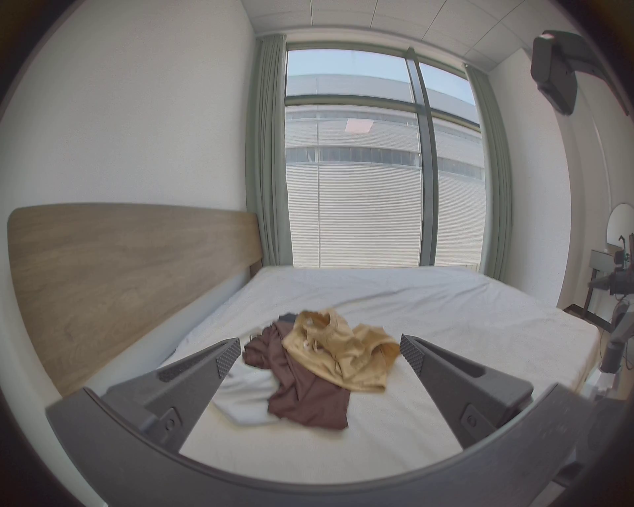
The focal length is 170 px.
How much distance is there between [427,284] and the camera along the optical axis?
102.8 cm

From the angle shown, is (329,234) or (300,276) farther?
(329,234)

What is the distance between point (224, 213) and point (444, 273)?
1688 mm

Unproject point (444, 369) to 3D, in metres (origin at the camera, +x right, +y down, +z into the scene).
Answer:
(0.053, 0.048, 0.051)

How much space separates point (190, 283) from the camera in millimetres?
607

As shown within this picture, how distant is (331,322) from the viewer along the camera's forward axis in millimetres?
480

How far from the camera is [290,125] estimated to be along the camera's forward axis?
4.689 ft

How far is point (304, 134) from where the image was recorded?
4.744ft

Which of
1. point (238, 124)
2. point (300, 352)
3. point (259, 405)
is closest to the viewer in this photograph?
point (259, 405)

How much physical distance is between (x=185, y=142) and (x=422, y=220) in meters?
1.97

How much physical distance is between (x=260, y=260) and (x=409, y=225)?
4.859ft

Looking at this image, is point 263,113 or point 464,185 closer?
point 263,113

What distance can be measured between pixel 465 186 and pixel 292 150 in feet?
6.07

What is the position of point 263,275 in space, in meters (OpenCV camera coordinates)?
(-0.393, 0.164, 1.233)

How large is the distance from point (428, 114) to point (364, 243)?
1.52 metres

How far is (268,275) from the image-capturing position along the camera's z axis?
4.105 ft

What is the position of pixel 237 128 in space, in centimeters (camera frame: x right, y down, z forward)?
(-62.3, -99.4, 109.6)

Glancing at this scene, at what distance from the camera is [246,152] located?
1297mm

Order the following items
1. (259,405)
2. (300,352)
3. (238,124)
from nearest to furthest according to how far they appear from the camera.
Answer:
(259,405) < (300,352) < (238,124)

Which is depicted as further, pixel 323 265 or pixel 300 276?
pixel 323 265

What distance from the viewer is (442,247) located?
4.938 ft

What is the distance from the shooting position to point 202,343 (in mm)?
481

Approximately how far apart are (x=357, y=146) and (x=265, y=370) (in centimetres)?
179.1
